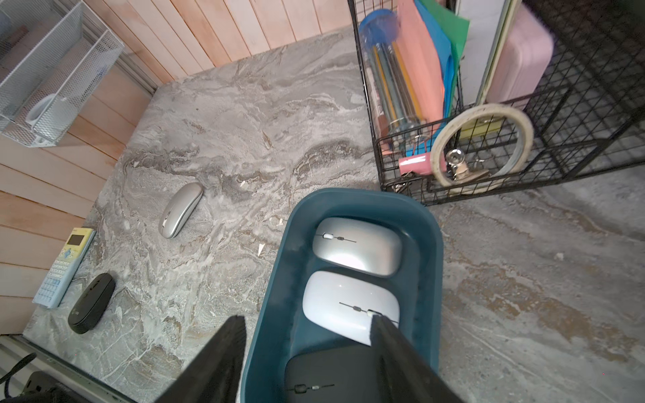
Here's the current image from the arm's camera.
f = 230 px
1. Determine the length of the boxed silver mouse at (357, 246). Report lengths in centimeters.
11 cm
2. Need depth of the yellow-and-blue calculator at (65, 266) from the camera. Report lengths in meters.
0.50 m
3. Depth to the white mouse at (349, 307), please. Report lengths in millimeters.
245 mm
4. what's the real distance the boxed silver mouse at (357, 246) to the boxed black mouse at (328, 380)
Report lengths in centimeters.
13 cm
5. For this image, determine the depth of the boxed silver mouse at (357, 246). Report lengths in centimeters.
27 cm
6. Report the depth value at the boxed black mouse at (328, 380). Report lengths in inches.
9 in
